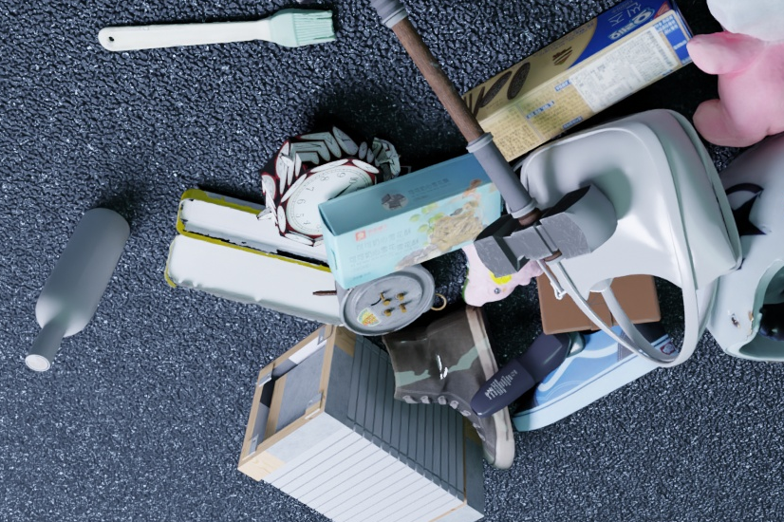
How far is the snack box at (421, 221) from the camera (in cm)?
83.2
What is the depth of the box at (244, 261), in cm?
92.8
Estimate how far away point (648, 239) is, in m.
0.733
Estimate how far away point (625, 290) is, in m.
0.910
